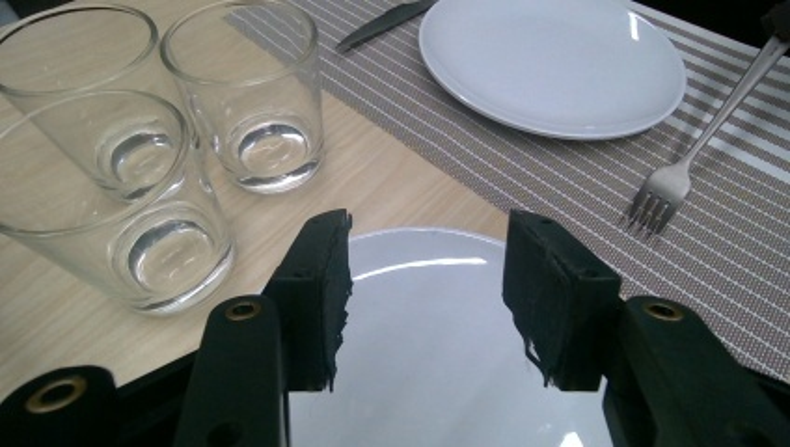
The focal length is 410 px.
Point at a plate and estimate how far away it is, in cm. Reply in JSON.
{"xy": [563, 67], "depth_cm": 31.9}
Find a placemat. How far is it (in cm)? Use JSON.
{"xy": [714, 265], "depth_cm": 22.8}
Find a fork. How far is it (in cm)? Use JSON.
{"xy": [660, 200], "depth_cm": 25.2}
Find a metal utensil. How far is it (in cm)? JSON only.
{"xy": [394, 21], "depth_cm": 35.0}
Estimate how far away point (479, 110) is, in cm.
26.9
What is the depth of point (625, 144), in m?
0.281
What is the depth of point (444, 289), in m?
0.203
